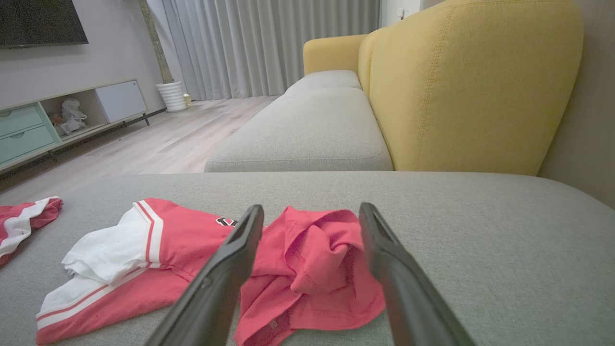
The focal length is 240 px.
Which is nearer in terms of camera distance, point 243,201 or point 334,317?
point 334,317

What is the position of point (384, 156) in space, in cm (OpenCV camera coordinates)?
(21.4, -9.9, 65.9)

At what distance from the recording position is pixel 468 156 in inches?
20.64

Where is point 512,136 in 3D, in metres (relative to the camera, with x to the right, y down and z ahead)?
(0.435, -0.119, 0.489)

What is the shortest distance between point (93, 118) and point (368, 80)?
253.5 centimetres

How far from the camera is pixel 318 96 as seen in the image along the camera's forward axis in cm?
123.4

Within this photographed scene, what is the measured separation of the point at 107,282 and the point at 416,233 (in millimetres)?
355

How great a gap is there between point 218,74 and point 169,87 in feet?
2.859

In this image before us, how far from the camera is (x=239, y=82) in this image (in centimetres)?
372.7

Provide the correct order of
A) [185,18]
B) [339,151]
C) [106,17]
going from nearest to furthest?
[339,151] < [106,17] < [185,18]

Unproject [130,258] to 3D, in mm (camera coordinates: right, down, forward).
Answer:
(-204, 76, 267)

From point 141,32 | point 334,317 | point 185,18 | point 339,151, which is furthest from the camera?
point 185,18

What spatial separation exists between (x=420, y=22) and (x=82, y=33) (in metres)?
3.147

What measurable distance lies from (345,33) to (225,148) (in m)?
3.313

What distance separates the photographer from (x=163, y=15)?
130.85 inches

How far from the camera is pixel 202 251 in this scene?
0.870 ft

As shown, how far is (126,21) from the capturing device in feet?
8.926

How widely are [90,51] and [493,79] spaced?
3.459 m

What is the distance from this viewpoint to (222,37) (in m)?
3.431

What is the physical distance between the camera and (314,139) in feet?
2.308

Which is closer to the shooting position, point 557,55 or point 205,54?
point 557,55

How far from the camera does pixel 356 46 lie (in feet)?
8.052

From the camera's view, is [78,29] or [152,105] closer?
[78,29]
